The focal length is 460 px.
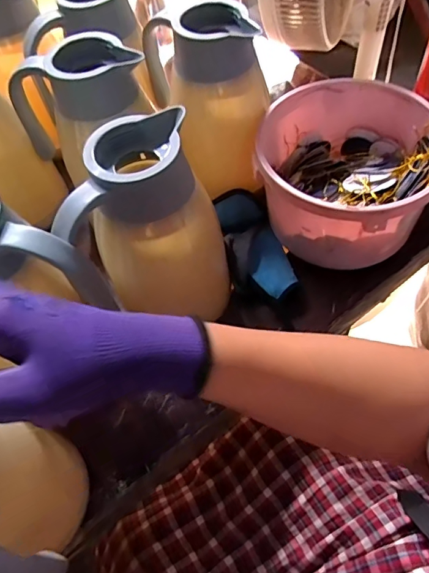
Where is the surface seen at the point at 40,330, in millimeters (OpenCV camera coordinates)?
(-88, 22, 237)

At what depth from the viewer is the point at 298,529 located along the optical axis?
52.7cm

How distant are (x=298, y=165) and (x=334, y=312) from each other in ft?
0.749

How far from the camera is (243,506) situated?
1.818 feet

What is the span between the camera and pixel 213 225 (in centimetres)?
50.5

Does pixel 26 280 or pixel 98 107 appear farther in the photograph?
pixel 98 107

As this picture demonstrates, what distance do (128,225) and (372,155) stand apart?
369 mm

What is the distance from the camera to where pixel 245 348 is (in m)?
0.274

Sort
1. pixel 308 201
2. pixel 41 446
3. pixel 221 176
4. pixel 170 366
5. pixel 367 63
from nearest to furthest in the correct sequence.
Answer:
pixel 170 366 → pixel 41 446 → pixel 308 201 → pixel 221 176 → pixel 367 63

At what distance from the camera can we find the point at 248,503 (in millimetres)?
553

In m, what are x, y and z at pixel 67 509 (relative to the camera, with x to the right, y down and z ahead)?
(-0.134, 0.203, 0.417)

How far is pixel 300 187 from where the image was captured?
0.620 meters

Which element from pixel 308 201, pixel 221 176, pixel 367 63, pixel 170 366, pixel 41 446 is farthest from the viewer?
pixel 367 63

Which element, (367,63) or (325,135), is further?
(367,63)

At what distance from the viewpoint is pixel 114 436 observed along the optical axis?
497 mm

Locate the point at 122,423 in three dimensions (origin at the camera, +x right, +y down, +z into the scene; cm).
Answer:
(-10.0, 15.0, 50.2)

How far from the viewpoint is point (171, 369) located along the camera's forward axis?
0.262 meters

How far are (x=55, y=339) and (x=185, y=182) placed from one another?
0.227 metres

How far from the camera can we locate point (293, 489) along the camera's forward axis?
0.542 m

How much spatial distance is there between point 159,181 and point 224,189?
0.762ft

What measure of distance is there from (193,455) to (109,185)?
1.374 feet

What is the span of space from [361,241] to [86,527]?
434mm

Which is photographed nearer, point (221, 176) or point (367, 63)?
point (221, 176)
